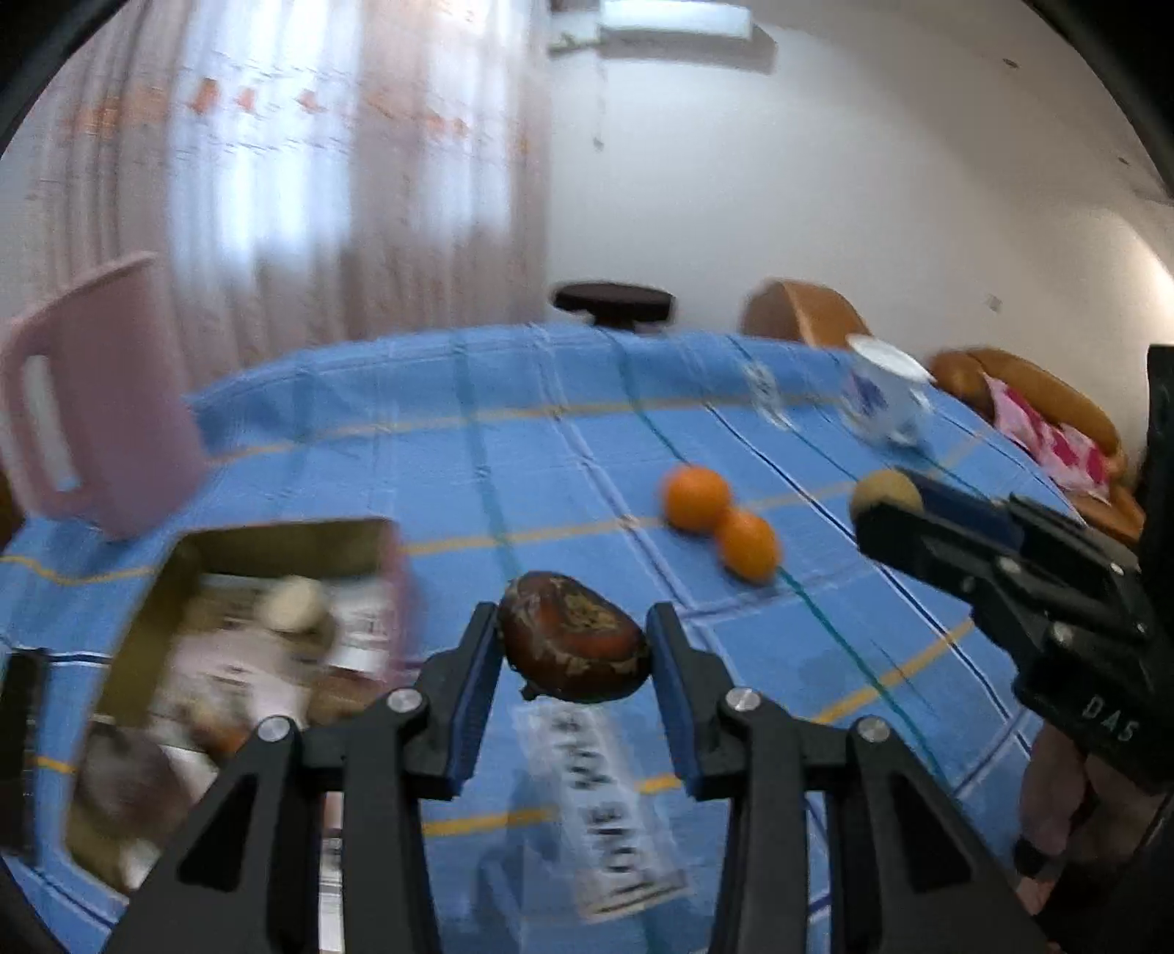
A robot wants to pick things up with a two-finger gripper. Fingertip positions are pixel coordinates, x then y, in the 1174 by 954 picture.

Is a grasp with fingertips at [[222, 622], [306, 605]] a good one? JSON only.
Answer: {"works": false, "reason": "finger_hits_object"}

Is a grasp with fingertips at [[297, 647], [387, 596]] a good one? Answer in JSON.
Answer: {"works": false, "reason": "finger_hits_object"}

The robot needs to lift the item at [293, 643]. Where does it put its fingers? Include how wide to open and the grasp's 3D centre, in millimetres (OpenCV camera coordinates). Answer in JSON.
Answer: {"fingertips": [[265, 658], [352, 606]], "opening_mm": 55, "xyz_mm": [-131, 64, 187]}

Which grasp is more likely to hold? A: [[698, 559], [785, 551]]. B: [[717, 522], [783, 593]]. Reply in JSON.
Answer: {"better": "A", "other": "blocked"}

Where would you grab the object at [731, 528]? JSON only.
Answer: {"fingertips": [[693, 548], [792, 561]]}

